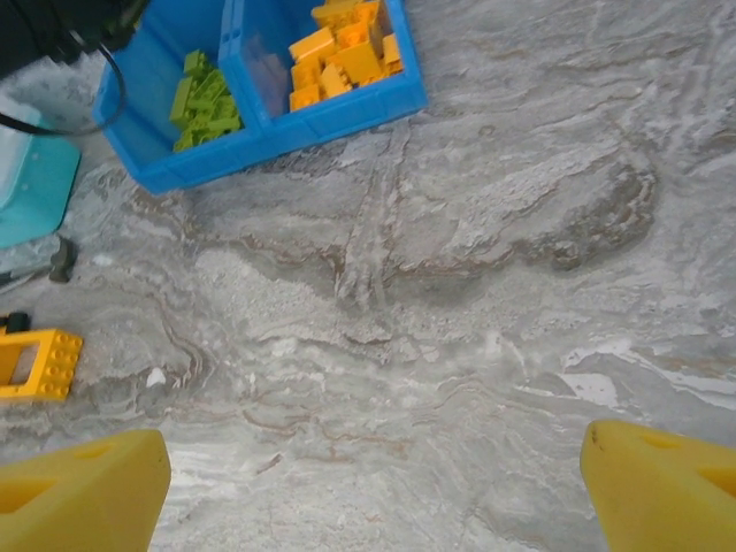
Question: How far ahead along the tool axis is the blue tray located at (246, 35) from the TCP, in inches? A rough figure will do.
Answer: around 16 inches

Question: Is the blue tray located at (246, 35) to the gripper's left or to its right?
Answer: left

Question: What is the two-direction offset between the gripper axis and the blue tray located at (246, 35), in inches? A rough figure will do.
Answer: left 4 inches, up 4 inches

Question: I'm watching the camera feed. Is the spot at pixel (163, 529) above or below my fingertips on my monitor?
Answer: below

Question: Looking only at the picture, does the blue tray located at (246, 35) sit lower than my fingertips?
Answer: no

